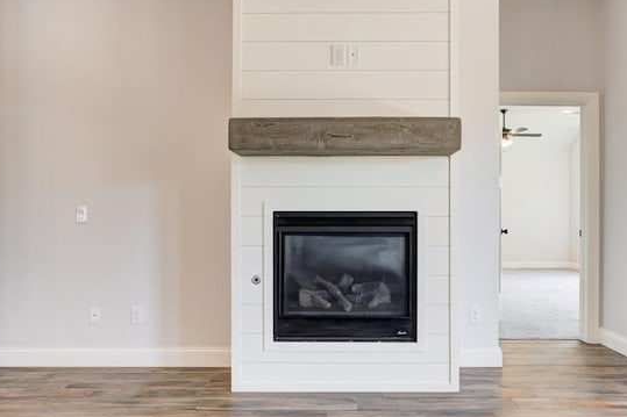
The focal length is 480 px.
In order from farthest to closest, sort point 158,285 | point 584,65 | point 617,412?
1. point 584,65
2. point 158,285
3. point 617,412

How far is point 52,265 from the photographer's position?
11.1 ft

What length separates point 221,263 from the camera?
3328 mm

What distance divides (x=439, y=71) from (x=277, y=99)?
959 millimetres

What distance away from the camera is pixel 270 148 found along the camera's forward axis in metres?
2.63

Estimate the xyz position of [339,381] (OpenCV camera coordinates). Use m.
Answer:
(0.15, 1.01, 2.75)

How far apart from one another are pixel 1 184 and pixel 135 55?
1.27 metres

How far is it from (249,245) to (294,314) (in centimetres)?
48

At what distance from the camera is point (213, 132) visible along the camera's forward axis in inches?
131

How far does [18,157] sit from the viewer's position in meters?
3.40

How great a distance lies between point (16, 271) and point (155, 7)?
6.72 feet

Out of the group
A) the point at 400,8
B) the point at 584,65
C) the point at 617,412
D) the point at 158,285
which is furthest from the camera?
the point at 584,65

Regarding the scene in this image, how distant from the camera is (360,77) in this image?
2839 mm

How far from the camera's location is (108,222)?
11.0 ft

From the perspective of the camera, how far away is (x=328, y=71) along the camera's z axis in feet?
9.34

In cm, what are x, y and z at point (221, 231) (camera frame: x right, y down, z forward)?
(-63, 16, 332)

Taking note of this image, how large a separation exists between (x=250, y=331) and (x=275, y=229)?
2.01 ft

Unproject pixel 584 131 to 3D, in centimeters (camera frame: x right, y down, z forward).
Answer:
(230, -65, 400)

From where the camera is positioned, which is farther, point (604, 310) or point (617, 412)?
point (604, 310)

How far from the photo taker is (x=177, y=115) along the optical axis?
3.36 m

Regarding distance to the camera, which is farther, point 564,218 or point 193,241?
point 564,218

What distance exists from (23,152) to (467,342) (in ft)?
10.9
